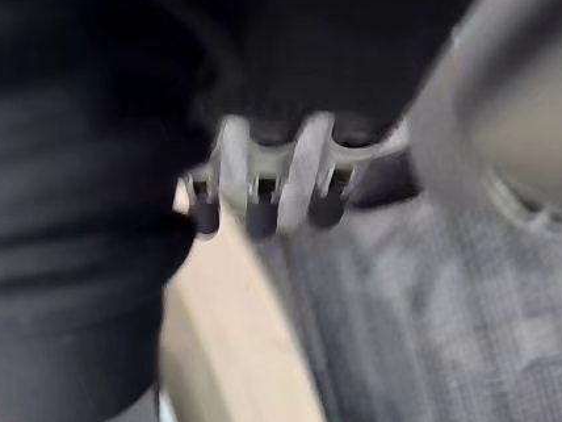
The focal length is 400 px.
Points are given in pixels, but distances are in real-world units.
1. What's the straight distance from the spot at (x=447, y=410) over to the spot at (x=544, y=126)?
484 mm
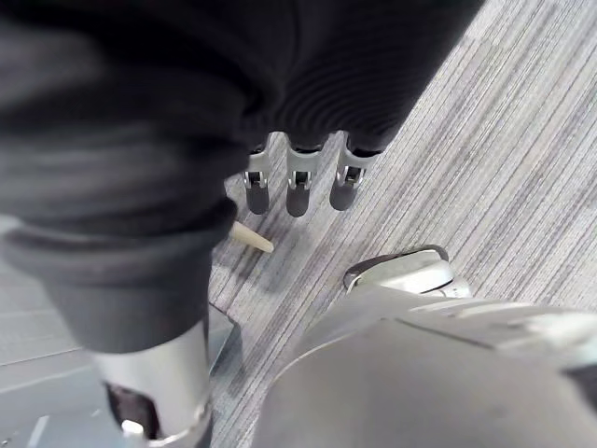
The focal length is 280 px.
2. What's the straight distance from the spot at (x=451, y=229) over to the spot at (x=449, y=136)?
174 mm
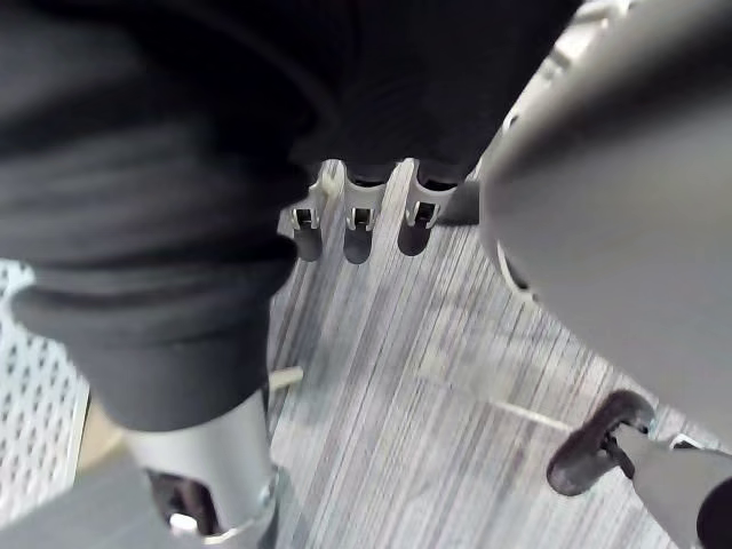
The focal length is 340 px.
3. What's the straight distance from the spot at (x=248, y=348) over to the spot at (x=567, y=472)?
608 mm
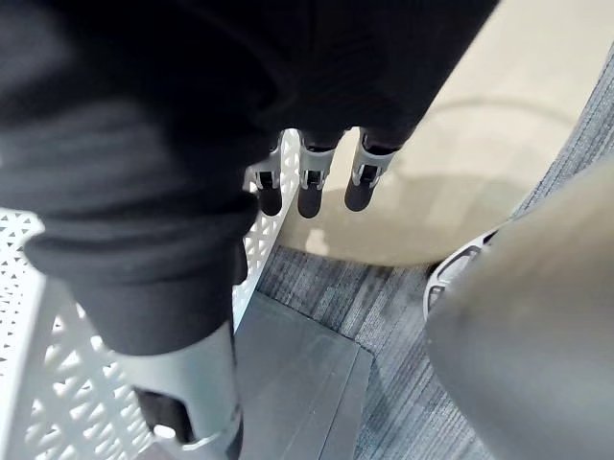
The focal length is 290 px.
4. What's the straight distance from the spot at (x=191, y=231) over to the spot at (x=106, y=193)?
14 mm
